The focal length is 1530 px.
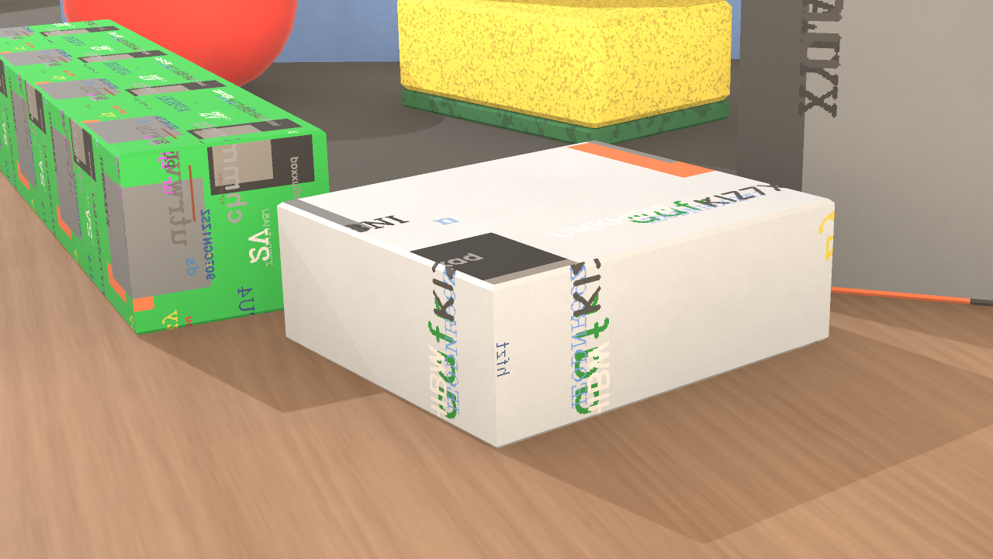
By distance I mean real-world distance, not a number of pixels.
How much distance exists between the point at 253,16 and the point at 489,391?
299 mm

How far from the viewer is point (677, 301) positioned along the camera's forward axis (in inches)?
10.74

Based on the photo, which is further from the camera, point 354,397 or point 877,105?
point 877,105

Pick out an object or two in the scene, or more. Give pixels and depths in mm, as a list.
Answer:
- sponge (569, 64): 459 mm

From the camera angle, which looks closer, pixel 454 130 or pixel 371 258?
pixel 371 258

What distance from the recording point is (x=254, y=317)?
32.3 centimetres

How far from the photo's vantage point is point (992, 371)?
0.932ft

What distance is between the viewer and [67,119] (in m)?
0.344

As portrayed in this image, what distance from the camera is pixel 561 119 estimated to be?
0.469m

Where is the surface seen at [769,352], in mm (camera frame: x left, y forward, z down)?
(-52, 291, 14)

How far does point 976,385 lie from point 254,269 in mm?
146

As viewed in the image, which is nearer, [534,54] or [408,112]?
[534,54]

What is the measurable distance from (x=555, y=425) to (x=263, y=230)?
89 mm

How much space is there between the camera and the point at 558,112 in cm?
46.7

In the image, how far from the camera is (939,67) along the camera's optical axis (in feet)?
1.000

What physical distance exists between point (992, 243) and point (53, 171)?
21.7 cm

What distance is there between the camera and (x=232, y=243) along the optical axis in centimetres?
31.7

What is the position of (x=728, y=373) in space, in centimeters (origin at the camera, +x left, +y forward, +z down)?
(-4.3, 28.6, 1.8)
